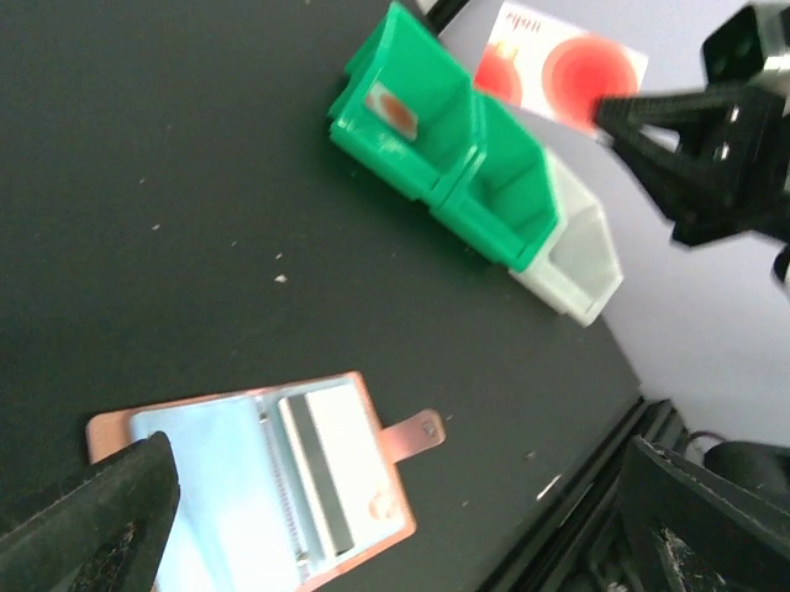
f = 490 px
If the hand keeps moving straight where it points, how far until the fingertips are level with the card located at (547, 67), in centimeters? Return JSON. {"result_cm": 20.6}
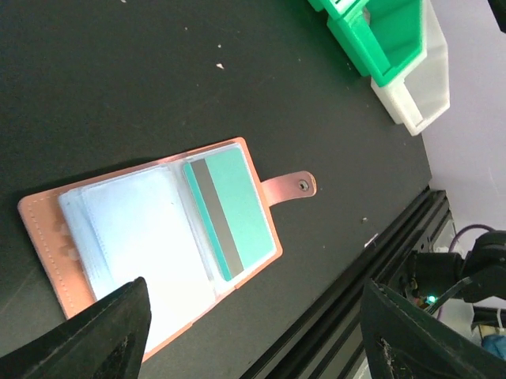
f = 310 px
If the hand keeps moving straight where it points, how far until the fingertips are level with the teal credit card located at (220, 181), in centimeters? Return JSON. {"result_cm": 13.0}
